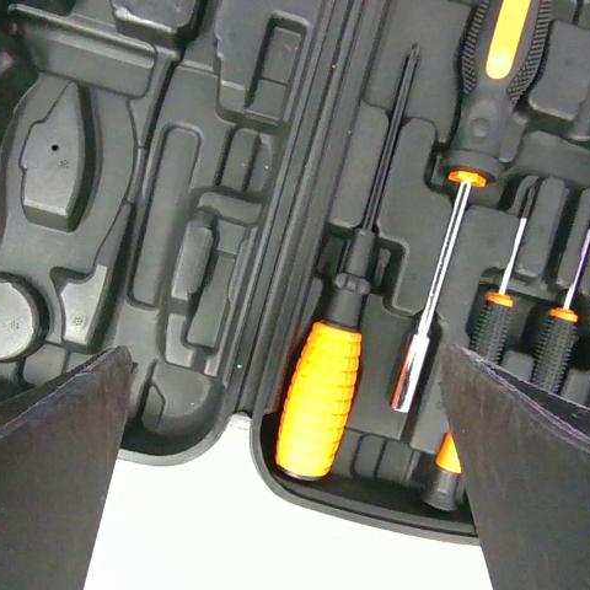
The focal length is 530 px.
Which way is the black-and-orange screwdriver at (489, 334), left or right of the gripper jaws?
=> Right
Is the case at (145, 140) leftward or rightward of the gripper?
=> Left
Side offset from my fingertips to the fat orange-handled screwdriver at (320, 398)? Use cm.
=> Right 1.3 cm
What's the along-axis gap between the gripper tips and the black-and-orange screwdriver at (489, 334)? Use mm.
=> Roughly 47 mm
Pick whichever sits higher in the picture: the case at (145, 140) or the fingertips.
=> The case at (145, 140)
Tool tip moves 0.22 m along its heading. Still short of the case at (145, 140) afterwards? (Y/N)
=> N
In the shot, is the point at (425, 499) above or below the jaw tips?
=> Below
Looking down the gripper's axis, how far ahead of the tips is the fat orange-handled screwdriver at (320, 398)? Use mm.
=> Roughly 23 mm
